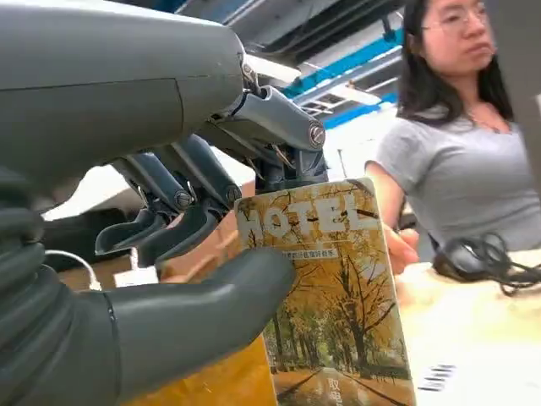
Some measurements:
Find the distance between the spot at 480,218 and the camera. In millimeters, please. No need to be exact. 619
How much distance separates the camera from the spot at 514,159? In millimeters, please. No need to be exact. 587
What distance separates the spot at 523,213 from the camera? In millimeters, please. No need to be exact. 591
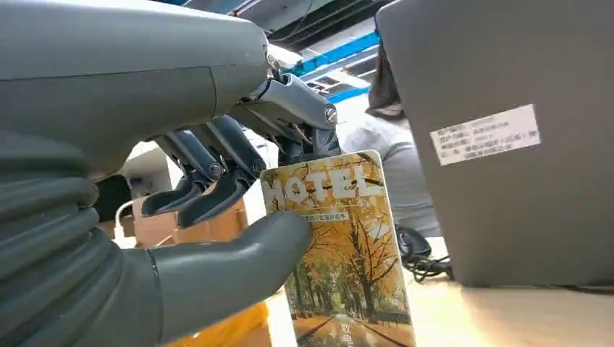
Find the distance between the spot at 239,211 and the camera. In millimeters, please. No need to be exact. 228
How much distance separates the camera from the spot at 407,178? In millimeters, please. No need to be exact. 657
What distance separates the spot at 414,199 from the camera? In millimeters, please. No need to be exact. 669
